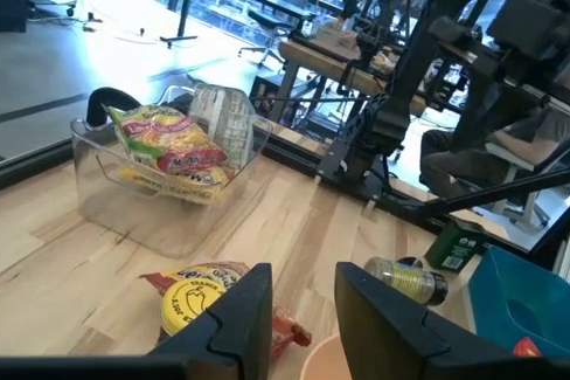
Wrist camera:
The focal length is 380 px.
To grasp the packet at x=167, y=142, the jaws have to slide left.
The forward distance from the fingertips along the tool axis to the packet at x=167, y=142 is 36.1 centimetres.
